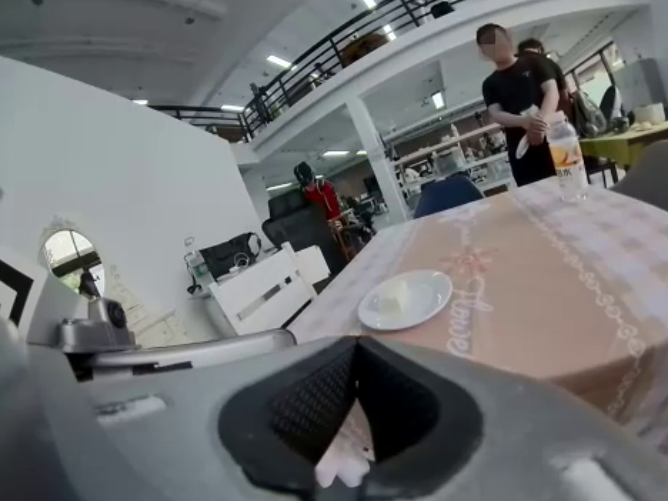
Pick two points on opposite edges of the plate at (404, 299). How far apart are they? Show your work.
Physical size ≈ 14.7 cm
Edge pixels: (362, 322), (449, 278)
Size in the image = √((449 - 362)² + (322 - 278)²) = 97 px
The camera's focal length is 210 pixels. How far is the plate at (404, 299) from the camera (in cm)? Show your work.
Depth = focal length · physical size / size in the image = 210 · 14.7 / 97 = 31.8 cm
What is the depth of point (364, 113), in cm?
292.7
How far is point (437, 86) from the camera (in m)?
3.53
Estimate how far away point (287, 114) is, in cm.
325.7
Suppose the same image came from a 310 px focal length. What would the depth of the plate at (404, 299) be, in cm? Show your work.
Depth = focal length · physical size / size in the image = 310 · 14.7 / 97 = 47.0 cm
